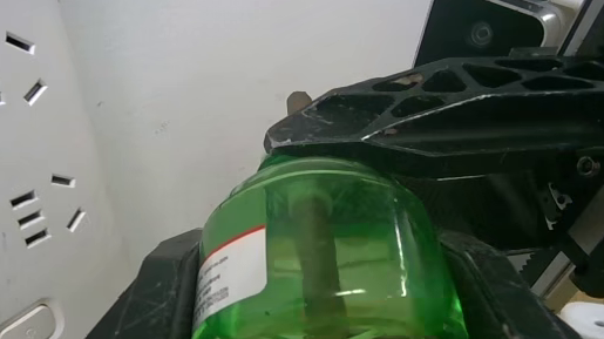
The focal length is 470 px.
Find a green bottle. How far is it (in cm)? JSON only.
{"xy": [327, 314], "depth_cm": 6.1}
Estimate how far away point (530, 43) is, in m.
0.130
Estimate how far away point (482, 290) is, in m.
0.067
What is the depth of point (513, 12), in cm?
13.1
